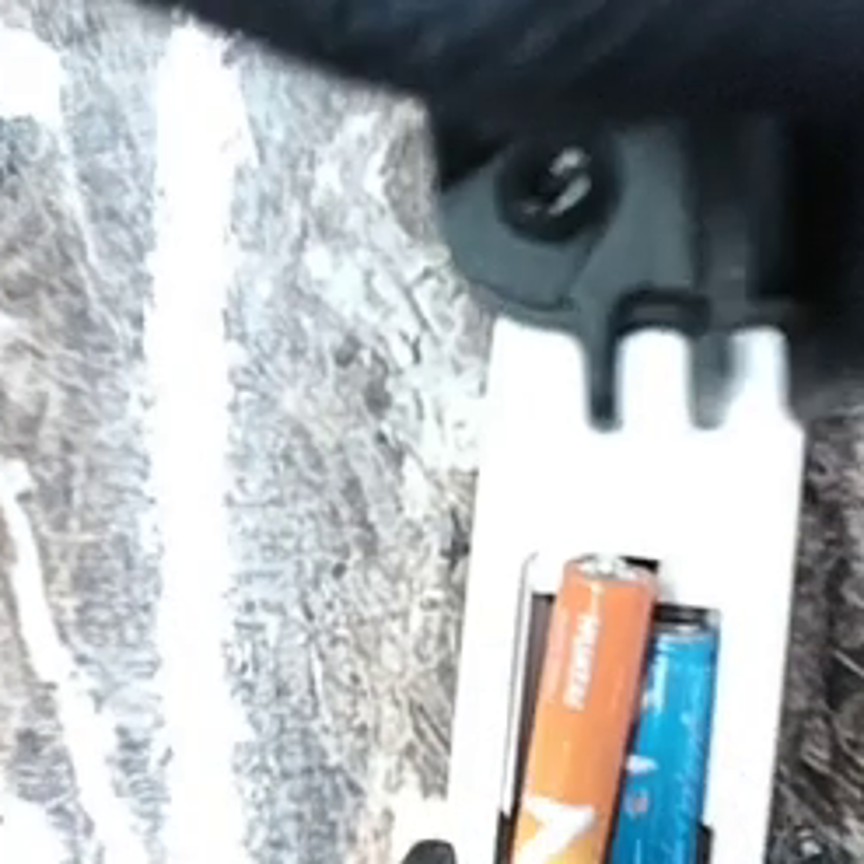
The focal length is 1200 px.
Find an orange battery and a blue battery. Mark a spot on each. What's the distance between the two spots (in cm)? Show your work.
Orange battery: pixel (575, 743), depth ≈ 12.0 cm
Blue battery: pixel (655, 809), depth ≈ 12.2 cm
Difference across the image ≈ 1.2 cm
Depth difference = 12.2 - 12.0 = 0.2 cm
Straight-line distance = √(difference across the image² + depth difference²) = √(1.2² + 0.2²) = 1.2 cm
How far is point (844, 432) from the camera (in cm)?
15.0
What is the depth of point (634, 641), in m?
0.123
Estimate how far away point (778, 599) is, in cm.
12.8
